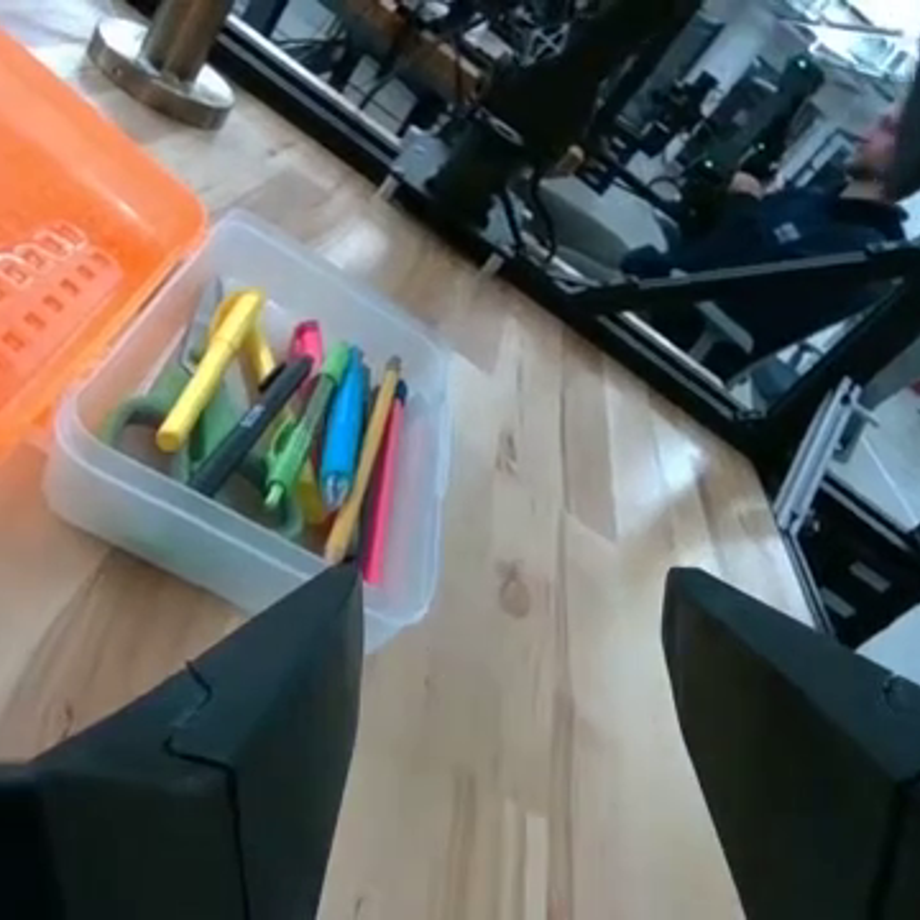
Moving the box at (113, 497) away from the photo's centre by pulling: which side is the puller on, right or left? left
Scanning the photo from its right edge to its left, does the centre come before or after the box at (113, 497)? before
